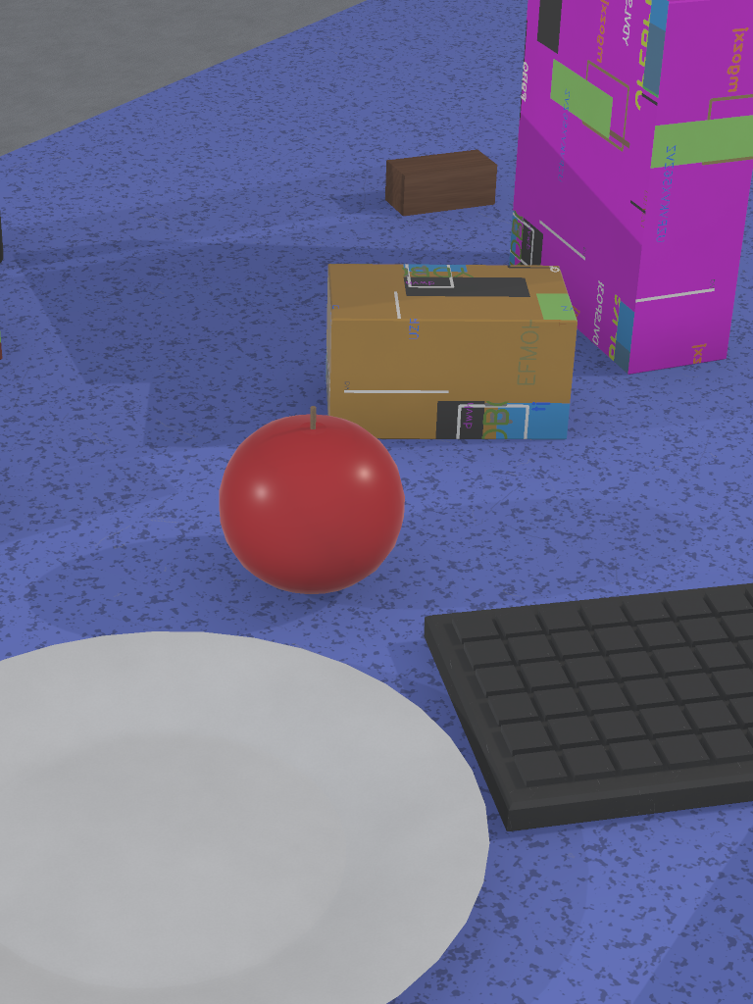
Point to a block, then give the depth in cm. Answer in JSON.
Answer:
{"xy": [440, 182], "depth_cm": 122.8}

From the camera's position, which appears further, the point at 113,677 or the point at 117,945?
the point at 113,677

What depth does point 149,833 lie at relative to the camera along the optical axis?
2.269 feet

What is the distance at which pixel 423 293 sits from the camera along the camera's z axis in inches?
37.78

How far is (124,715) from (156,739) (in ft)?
0.060

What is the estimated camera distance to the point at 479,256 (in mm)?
1176

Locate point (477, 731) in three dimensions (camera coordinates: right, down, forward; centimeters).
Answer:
(4.0, 9.0, 73.6)

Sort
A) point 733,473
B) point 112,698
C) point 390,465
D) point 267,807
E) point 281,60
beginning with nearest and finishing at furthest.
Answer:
1. point 267,807
2. point 112,698
3. point 390,465
4. point 733,473
5. point 281,60

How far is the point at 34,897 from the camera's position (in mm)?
661

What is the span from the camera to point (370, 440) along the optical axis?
0.820 metres

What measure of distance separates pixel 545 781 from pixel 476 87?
2.852 feet

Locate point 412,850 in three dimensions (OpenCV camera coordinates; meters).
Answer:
(0.013, 0.126, 0.677)

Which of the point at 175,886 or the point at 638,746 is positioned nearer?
the point at 175,886

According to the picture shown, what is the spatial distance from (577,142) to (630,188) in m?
0.064

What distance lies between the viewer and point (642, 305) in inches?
40.12

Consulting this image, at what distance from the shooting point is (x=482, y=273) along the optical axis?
984 mm

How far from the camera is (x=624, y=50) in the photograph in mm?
983

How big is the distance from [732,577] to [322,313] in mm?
337
